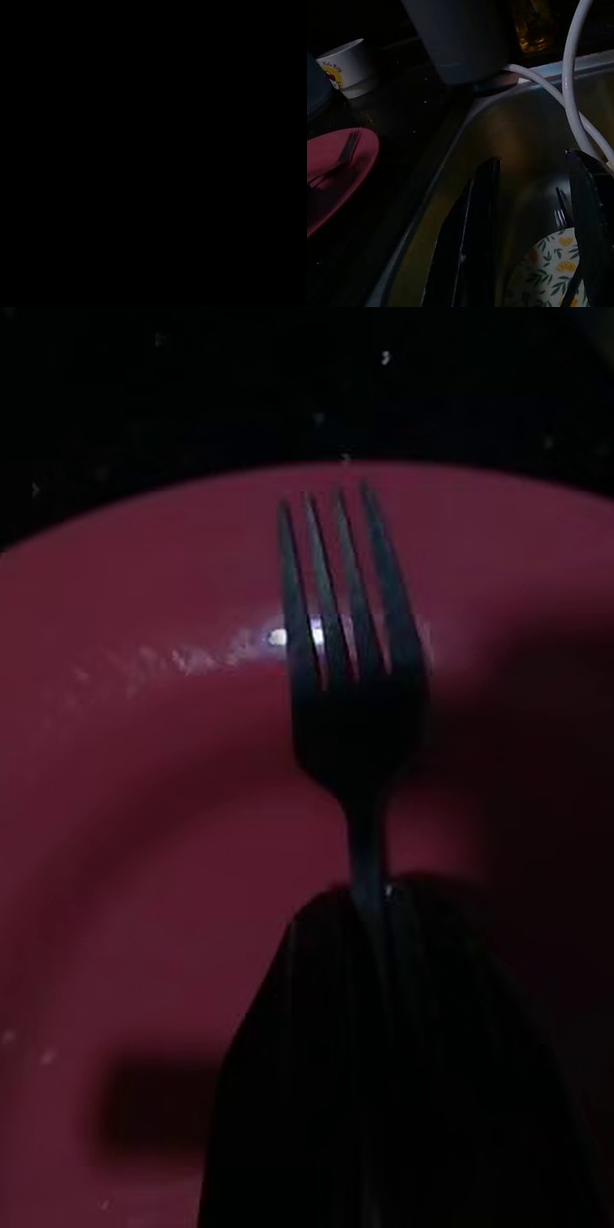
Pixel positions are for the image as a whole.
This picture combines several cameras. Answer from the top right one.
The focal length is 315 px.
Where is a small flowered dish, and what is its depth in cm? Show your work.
Position in the image: (544, 279)
Edges: (522, 260), (569, 280)
Apparent span = sqrt((569 - 522)^2 + (280 - 260)^2) = 51 px
Real span ≈ 6.3 cm
Distance from the camera = focal length * real span / apparent span = 315 * 6.3 / 51 = 38.9 cm
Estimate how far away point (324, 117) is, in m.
0.500
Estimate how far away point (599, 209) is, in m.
0.078
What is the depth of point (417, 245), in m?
0.260
